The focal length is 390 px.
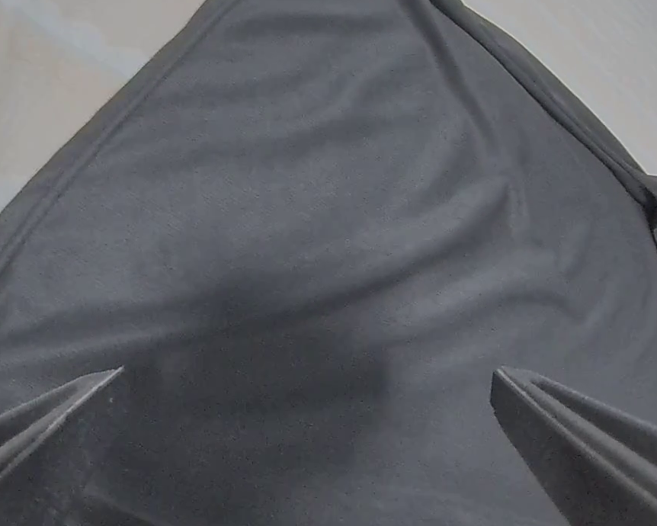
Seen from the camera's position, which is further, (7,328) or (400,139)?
(400,139)

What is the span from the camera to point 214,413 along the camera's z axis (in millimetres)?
143

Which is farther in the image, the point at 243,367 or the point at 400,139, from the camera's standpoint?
the point at 400,139

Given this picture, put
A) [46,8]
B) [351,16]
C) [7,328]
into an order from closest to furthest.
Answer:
[7,328], [46,8], [351,16]

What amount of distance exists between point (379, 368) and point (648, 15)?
90.2 centimetres

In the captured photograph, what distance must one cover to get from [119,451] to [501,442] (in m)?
0.18

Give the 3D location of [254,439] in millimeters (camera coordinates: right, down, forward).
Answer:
(-27, 68, 147)

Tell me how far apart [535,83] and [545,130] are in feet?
0.14

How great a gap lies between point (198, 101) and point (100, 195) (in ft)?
0.20

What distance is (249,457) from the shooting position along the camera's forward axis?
0.14 m

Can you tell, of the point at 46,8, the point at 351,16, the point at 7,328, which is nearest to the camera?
the point at 7,328

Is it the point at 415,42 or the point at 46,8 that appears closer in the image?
the point at 46,8

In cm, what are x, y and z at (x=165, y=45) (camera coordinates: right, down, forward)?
(-7.8, -10.1, 16.0)

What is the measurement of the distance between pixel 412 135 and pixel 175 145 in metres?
0.12

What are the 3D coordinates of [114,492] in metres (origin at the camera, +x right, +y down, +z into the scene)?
(-0.074, 0.086, 0.124)

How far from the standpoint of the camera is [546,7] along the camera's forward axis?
337 millimetres

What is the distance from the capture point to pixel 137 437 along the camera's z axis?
0.13m

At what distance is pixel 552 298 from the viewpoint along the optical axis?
0.768ft

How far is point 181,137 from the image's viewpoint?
15.5cm

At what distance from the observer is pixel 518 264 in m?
0.23

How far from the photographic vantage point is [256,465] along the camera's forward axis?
14.6 cm

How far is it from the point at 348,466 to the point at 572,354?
0.543 ft

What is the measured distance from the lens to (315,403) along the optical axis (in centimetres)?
16.0
